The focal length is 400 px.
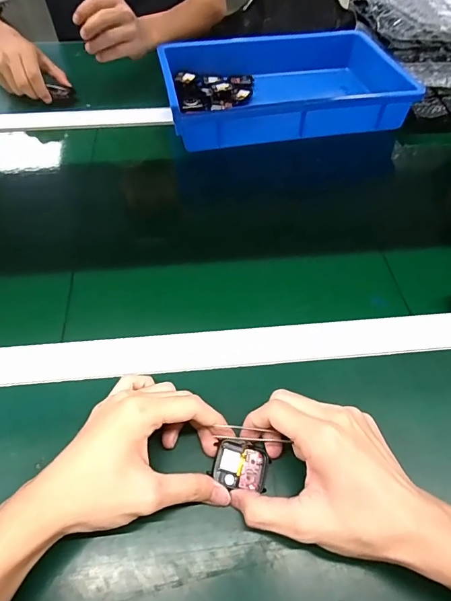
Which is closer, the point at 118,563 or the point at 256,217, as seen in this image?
the point at 118,563

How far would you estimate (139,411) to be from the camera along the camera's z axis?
287 millimetres

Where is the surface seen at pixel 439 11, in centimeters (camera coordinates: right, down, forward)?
(35.2, -47.4, 64.9)

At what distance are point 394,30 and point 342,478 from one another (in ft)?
2.52

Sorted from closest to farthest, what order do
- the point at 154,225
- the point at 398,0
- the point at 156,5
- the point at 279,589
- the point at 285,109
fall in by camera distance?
the point at 279,589 < the point at 285,109 < the point at 398,0 < the point at 156,5 < the point at 154,225

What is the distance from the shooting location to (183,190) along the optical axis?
2.974ft

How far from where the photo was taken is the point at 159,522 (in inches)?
12.08

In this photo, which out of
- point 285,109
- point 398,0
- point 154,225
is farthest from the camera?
point 154,225

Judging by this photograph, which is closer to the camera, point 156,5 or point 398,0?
point 398,0

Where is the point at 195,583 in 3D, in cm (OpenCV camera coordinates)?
(-2.2, 20.4, 28.4)

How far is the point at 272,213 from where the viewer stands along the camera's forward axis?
0.88m

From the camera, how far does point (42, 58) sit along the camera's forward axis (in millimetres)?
660

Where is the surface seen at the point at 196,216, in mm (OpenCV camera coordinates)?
(-68, -201, 941)

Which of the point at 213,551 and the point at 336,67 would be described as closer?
the point at 213,551

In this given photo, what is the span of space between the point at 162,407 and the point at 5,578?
138 mm

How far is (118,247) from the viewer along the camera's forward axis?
4.776 ft

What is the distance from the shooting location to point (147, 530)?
30.4cm

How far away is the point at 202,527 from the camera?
1.000 feet

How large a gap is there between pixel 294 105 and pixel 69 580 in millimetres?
600

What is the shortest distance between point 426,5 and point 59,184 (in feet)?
3.65

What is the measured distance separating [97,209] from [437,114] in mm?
1090

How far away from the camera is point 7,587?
0.811 feet

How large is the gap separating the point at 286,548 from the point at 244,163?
0.71 metres
